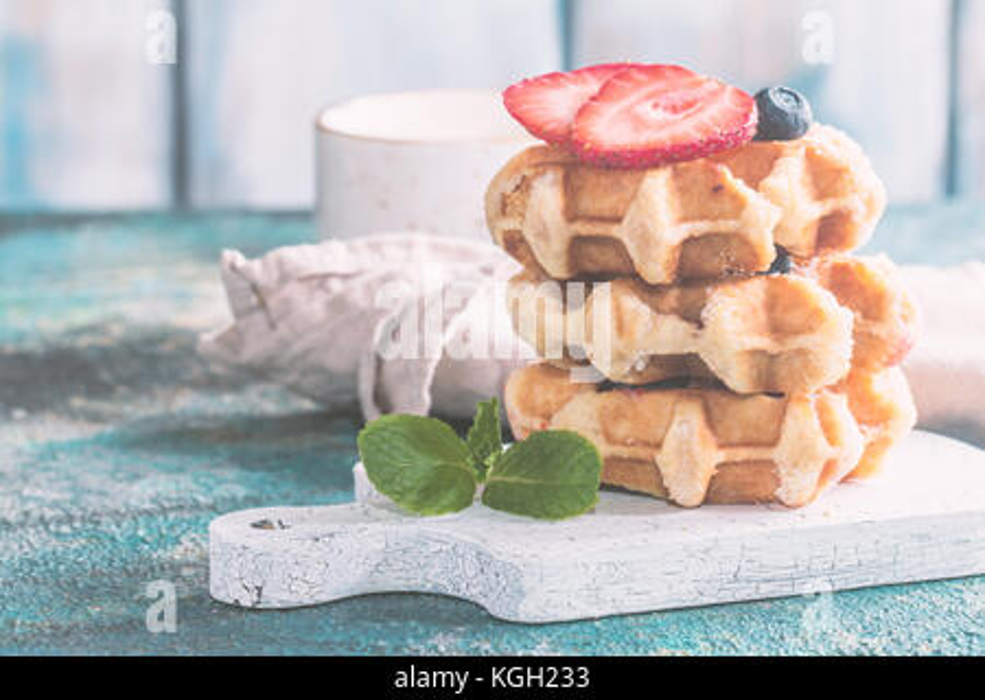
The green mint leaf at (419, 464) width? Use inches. Approximately 0.9 in
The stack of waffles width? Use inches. Approximately 3.8 in
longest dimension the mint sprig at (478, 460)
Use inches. Approximately 2.2 in
